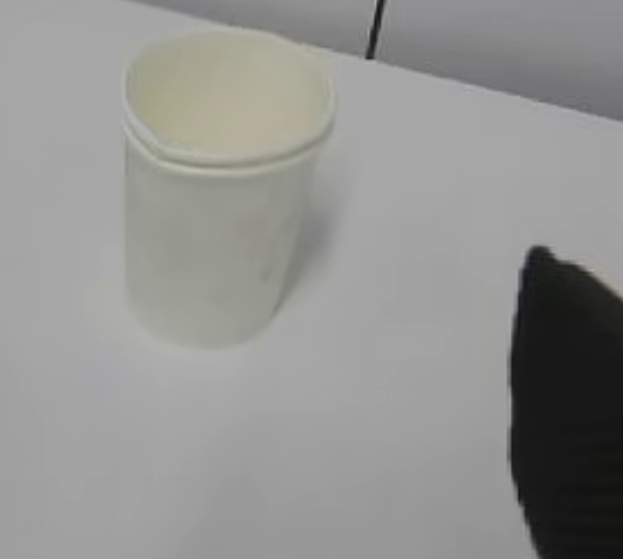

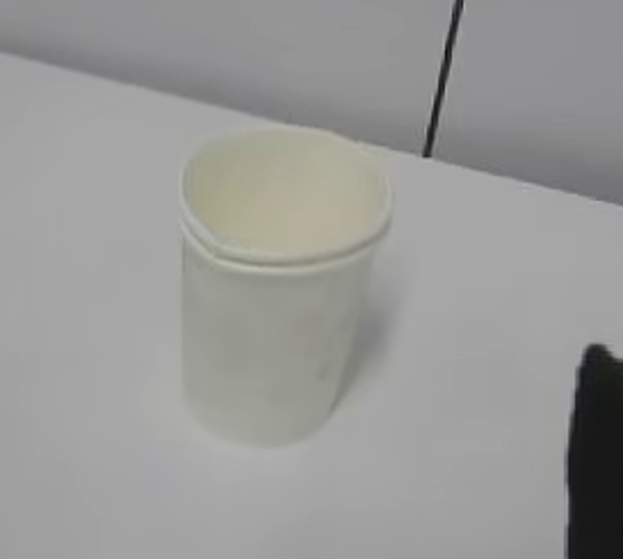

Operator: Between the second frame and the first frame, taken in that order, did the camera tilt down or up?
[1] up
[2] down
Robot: 2
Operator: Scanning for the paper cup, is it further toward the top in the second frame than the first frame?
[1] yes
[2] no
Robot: 2
